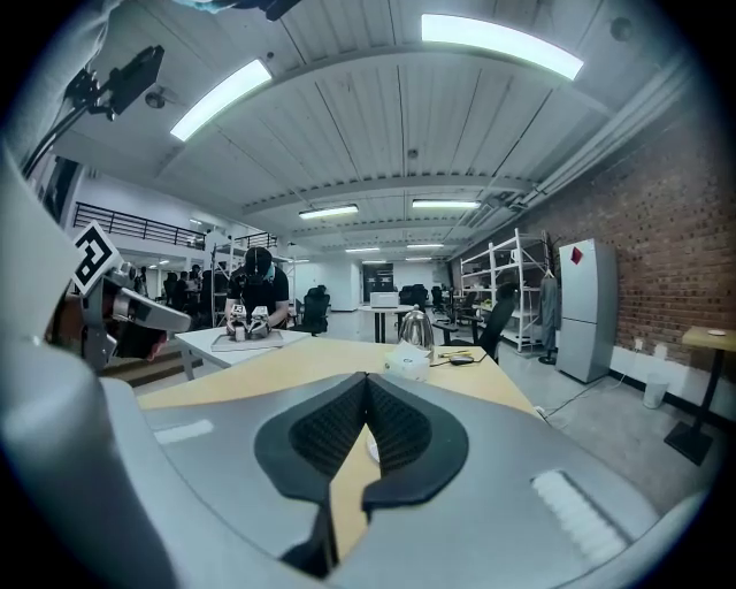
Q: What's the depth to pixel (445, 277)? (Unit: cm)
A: ~515.4 centimeters.
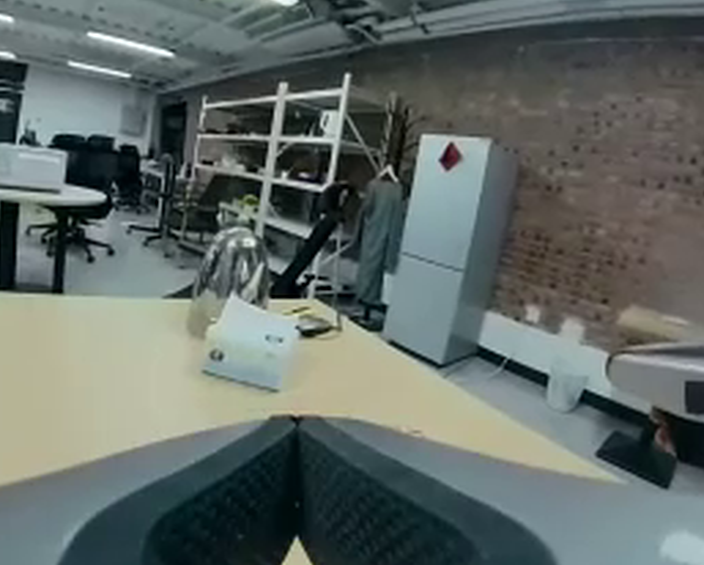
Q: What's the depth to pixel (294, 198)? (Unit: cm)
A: ~428.0 centimeters.
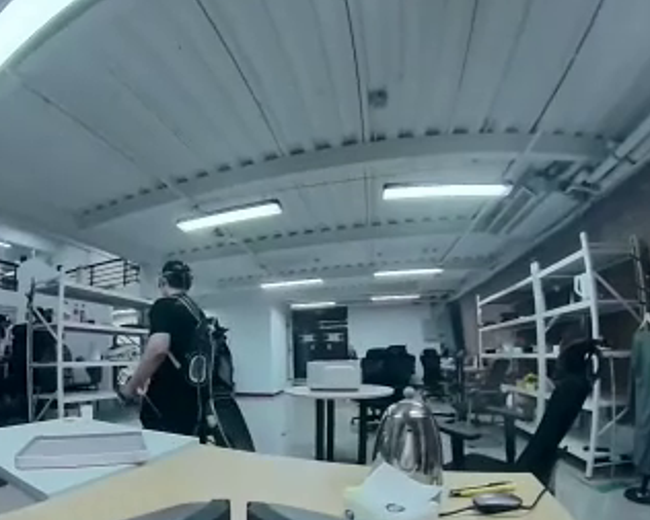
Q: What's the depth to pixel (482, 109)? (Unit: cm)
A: ~245.8 centimeters.
